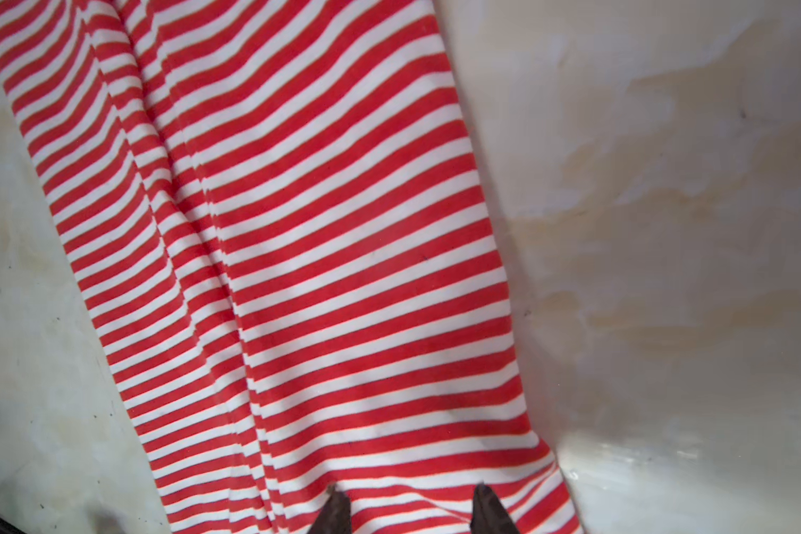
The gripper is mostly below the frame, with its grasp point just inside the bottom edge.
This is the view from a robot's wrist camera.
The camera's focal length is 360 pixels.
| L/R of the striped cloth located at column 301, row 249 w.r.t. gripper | Left |
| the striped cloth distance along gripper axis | 6.5cm |
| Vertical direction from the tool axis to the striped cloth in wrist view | Up |
